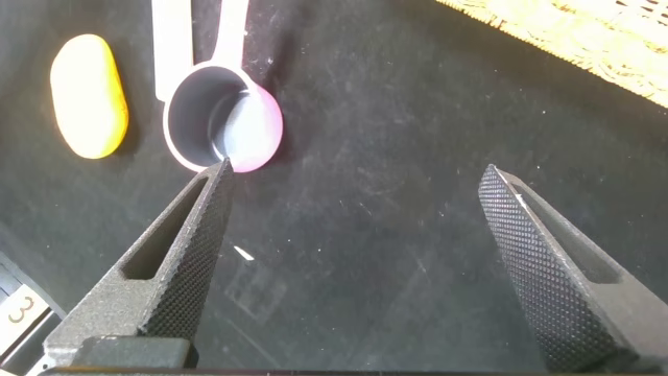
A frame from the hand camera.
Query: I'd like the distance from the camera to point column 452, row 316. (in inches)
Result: 10.4 in
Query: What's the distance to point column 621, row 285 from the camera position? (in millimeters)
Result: 73 mm
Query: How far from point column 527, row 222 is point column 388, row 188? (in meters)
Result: 0.188 m
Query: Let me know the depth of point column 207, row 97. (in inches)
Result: 12.3 in
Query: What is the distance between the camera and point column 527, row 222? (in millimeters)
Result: 92 mm
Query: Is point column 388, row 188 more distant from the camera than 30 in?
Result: No
